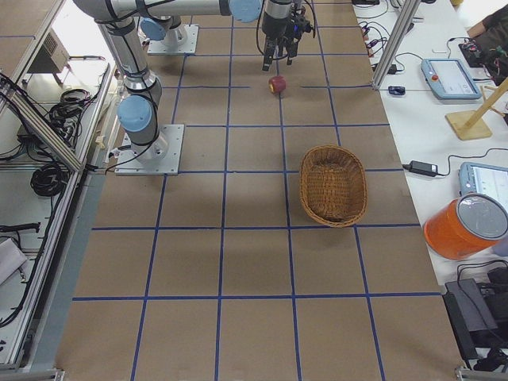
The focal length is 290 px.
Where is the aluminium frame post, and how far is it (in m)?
(407, 17), 1.101 m
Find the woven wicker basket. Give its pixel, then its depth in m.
(333, 186), 1.126 m
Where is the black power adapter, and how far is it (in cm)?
(413, 166), 126.3 cm
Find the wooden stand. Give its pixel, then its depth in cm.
(471, 125), 136.6 cm
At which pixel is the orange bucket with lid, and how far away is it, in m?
(471, 225), 0.919 m
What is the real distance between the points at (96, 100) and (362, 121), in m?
2.021
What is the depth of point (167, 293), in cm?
95.4
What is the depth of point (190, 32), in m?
1.618
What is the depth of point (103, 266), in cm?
99.9
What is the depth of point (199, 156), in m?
1.221
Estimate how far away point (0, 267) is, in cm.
160.8
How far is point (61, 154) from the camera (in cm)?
182.2
